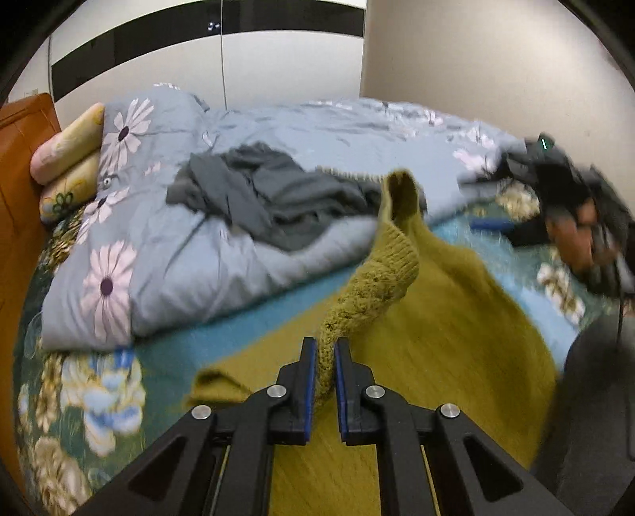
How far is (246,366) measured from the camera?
0.218m

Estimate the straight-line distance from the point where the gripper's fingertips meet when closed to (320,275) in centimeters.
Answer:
27.1

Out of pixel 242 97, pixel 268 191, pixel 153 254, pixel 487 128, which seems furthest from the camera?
pixel 242 97

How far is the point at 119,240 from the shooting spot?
36.8cm

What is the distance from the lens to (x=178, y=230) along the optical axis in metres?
0.388

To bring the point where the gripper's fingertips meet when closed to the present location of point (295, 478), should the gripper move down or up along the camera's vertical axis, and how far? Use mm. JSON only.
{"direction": "down", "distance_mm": 196}

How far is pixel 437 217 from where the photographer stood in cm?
48.5

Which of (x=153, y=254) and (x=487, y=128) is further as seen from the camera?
(x=487, y=128)

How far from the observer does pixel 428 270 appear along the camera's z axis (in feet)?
1.245

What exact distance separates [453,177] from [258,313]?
0.625 metres

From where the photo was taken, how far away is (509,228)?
221 millimetres

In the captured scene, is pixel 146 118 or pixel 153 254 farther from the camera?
pixel 146 118

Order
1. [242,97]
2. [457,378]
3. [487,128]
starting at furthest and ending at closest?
[242,97]
[487,128]
[457,378]

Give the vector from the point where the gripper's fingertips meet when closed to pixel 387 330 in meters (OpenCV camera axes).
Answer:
(0.095, 0.041, 0.203)

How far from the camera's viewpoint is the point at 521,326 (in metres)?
0.275

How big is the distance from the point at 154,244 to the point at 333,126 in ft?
2.740

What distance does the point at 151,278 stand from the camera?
320mm

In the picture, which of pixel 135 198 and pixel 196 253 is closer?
pixel 196 253

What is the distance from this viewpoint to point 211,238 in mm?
391

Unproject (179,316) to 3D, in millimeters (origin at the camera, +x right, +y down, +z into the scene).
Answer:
(-204, 57, 309)

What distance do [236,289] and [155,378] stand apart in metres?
0.198

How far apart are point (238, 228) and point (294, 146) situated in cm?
46.0

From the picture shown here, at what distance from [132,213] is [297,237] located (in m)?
0.401

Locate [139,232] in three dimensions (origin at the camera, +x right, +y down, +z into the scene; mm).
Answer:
(-356, -88, 381)

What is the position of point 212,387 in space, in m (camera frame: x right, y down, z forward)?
(-0.106, 0.110, 0.207)

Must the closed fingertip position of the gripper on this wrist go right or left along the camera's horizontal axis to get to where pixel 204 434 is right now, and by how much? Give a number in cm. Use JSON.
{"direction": "left", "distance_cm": 3.3}

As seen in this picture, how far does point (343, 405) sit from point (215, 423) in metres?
0.043
